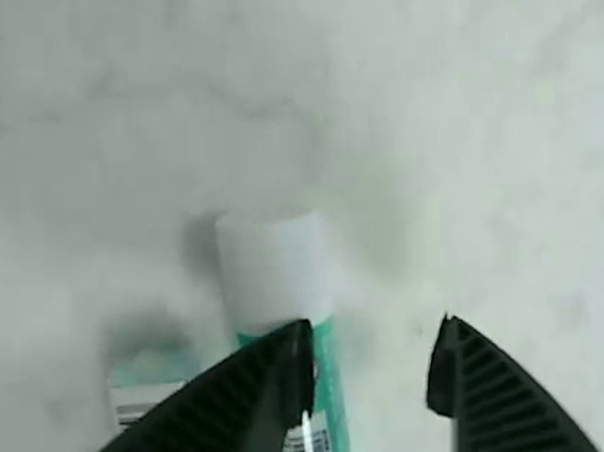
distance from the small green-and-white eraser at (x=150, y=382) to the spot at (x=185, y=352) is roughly 1.3 cm
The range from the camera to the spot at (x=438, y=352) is 12.1 cm.
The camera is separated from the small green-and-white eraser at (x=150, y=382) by 14.0 cm.
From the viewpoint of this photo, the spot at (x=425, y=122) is 14.2 cm away.
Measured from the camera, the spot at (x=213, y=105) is 13.7 cm away.
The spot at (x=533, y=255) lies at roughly 15.1 cm from the camera.
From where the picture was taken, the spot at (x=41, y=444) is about 15.6 cm away.
